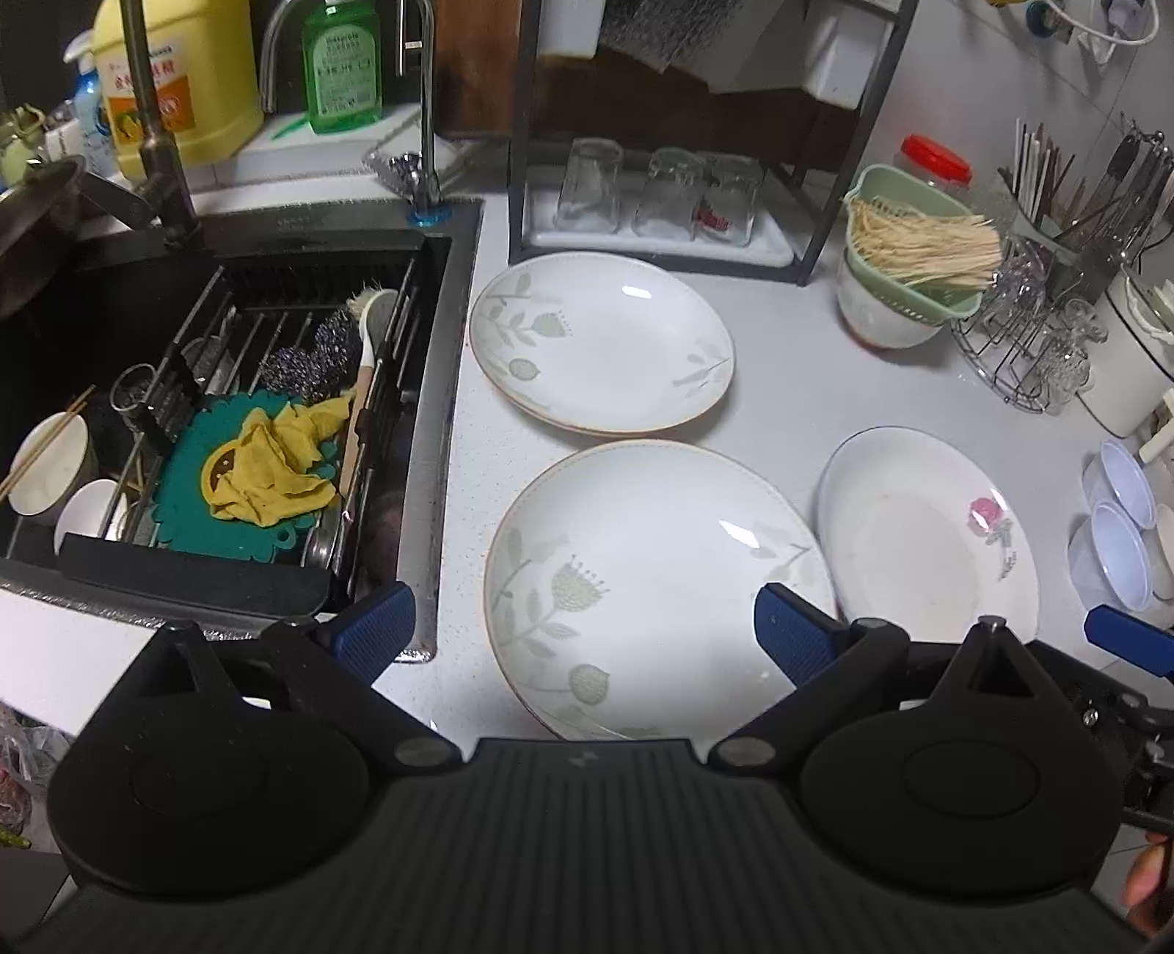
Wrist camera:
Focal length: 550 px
> Direction check: does moving the white bowl seen at [874, 323] to the white leaf-patterned plate seen at [596, 343] mean going left or right in the image?
left
> Answer right or left: where is the red-lidded jar seen at [923, 157] relative to the white leaf-patterned plate seen at [596, 343] in the photo?
right
> Does the white leaf-patterned plate seen at [596, 343] measure narrower than 8 cm? Write 1 for yes and 0 for no.
0
> Which direction in the image, down or up, should the white leaf-patterned plate seen at [596, 343] be moved toward the red-lidded jar seen at [923, 157]?
up
